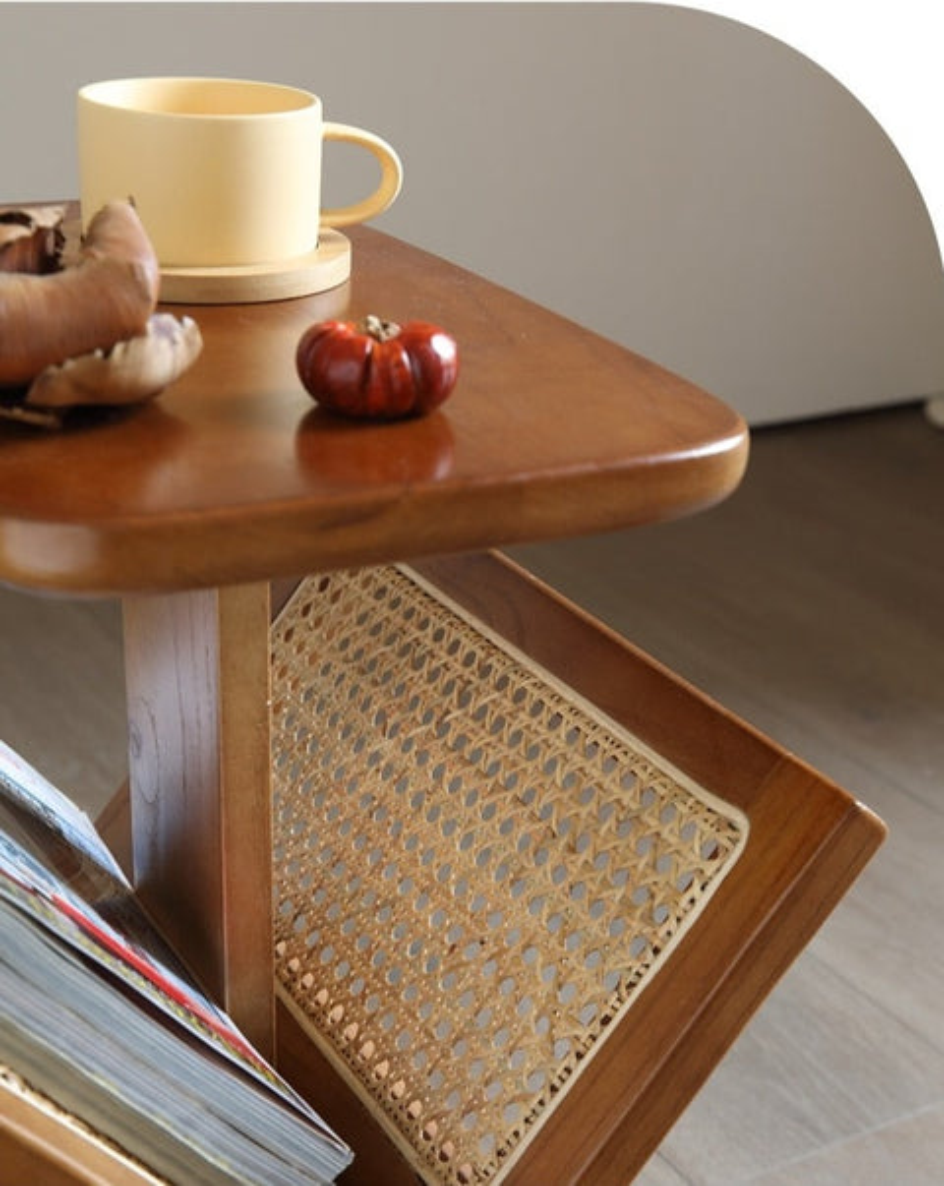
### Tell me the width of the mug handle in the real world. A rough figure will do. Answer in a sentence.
To fit around the mug handle, the fingers should spread 3 centimetres.

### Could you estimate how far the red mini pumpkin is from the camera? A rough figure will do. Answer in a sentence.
The red mini pumpkin is at a depth of 80 centimetres.

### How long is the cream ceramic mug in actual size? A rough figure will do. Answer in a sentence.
The real-world length of the cream ceramic mug comes to approximately 11 centimetres.

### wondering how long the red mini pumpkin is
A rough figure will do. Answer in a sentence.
In the real world, the longest dimension of the red mini pumpkin is about 5 centimetres.

